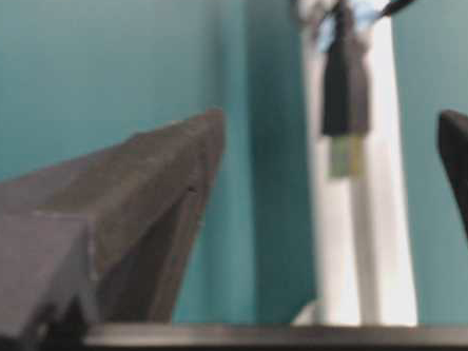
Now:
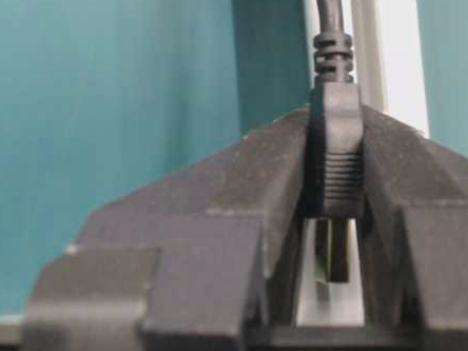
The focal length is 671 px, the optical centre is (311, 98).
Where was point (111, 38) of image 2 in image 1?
hidden
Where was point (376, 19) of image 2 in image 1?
[369, 143]
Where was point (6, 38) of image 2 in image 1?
[67, 156]
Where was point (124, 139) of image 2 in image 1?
hidden
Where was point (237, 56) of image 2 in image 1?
[256, 171]
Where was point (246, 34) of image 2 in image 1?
[263, 153]
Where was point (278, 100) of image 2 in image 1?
[289, 208]
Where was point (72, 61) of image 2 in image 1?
hidden
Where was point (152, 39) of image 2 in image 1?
hidden
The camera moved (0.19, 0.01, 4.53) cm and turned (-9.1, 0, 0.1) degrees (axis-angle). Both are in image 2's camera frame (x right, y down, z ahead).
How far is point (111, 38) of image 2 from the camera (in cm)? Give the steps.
Match in image 1: hidden, so can't triangulate
Depth by eye: about 20.2 cm
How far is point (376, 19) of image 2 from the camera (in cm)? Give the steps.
Match in image 1: (369, 143)
Lens distortion: small
Without the rotation = (369, 143) rotated by (9.1, 0, -0.1) degrees = (369, 36)
Shift in y = 36 - 19 = 17 px
Pixels from centre = 36 - 98 = -62 px
Depth = (focal length * move down - pixels from centre * move ahead) / shift = (671 * 0.01 - (-62) * 4.53) / 17 = (6.71 - (-280.86)) / 17 = 287.57 / 17 = 16.9 cm
